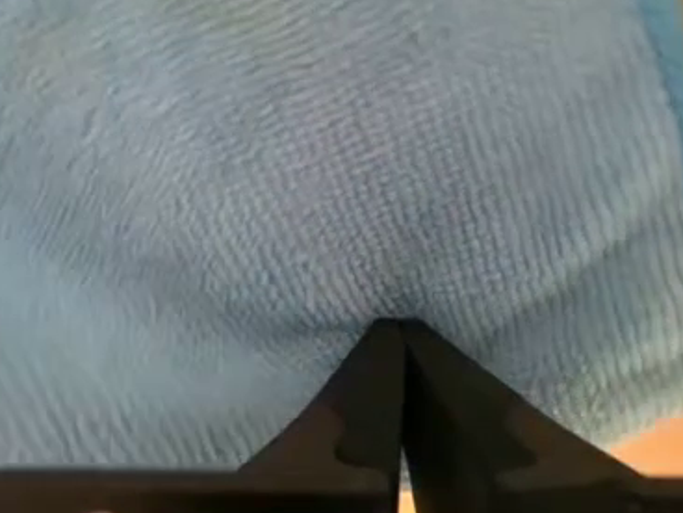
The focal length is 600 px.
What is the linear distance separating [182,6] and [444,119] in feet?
0.15

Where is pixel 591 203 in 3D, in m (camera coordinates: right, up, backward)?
(0.042, 0.009, -0.102)

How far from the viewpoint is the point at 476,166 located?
10.1cm

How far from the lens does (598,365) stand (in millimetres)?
110

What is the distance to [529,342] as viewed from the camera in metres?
0.11

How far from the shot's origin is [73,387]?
4.28 inches

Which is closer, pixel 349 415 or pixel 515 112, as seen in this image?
pixel 349 415

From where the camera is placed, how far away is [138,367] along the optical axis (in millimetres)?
109

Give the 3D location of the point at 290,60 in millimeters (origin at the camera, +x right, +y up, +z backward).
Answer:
(-8, 31, -95)

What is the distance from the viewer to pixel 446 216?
0.10 meters

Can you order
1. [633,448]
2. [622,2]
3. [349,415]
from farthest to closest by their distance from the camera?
1. [633,448]
2. [622,2]
3. [349,415]

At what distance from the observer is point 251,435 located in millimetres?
112

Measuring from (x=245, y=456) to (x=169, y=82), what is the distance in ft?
0.22

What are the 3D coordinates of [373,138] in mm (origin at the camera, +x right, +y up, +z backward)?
(5, 19, -99)

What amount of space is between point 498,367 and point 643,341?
0.03 meters

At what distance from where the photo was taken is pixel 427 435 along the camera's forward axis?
0.08 metres

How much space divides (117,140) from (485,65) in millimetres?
60

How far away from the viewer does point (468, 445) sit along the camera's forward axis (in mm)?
65

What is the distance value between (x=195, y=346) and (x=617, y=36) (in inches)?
3.45

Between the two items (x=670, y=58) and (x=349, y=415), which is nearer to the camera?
(x=349, y=415)

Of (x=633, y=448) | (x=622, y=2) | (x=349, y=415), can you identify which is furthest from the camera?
(x=633, y=448)

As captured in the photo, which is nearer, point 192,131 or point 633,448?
point 192,131
